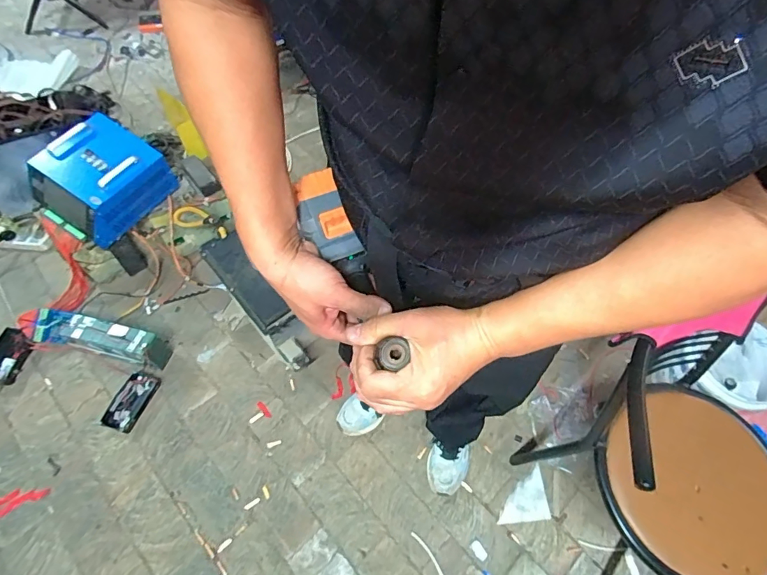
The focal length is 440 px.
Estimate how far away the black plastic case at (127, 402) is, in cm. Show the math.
Opposite edges: (148, 373), (112, 429)
Real size ≈ 18.6 cm
Apparent size = √((148 - 112)² + (429 - 373)²) = 67 px
Distance from the camera = focal length × real size / apparent size = 440 × 18.6 / 67 = 122.1 cm
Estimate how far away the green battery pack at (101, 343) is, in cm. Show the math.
Opposite edges: (31, 322), (171, 354)
Real size ≈ 41.2 cm
Apparent size = √((171 - 31)² + (354 - 322)²) = 144 px
Distance from the camera = focal length × real size / apparent size = 440 × 41.2 / 144 = 125.9 cm
